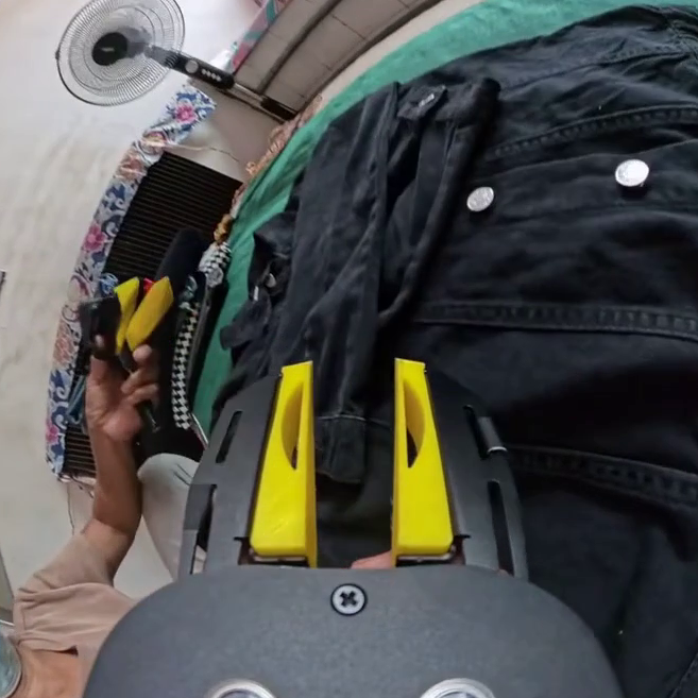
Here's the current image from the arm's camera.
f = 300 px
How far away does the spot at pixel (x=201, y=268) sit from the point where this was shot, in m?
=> 1.519 metres
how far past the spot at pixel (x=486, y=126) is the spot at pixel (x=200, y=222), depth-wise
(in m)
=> 1.891 metres
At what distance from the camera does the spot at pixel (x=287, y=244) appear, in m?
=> 0.816 metres
